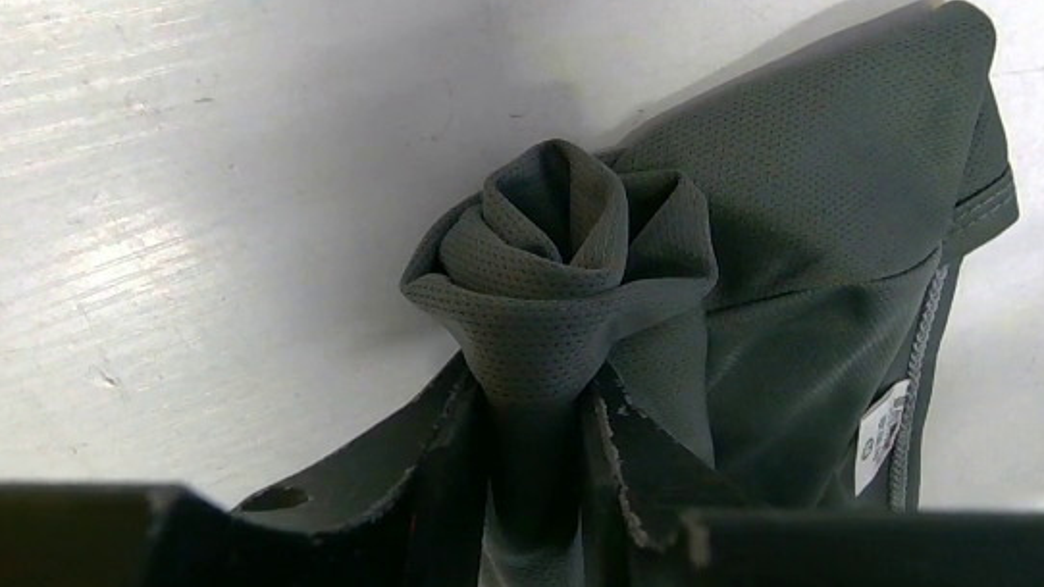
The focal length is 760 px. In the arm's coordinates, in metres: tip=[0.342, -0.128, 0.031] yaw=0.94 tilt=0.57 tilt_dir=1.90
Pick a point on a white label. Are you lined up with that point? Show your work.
White label: at (881, 424)
Spot straight below the gripper: (506, 314)
Error right in the picture ≈ 0.109 m
Error up in the picture ≈ -0.051 m
Picture right, in the arm's axes = (cos(yaw), sin(yaw)) = (cos(0.94), sin(0.94)) = (0.590, 0.808)
Picture up, in the arm's axes = (-sin(yaw), cos(yaw)) = (-0.808, 0.590)
Move = error right · picture right + error up · picture up = 0.109 · (0.590, 0.808) + (-0.051) · (-0.808, 0.590) = (0.106, 0.058) m
New position = tip + move = (0.342, -0.128) + (0.106, 0.058) = (0.448, -0.070) m
Distance to move = √(0.106² + 0.058²) = 0.121 m
Lined up (within 0.02 m)? 0.121 ≥ 0.02, so no
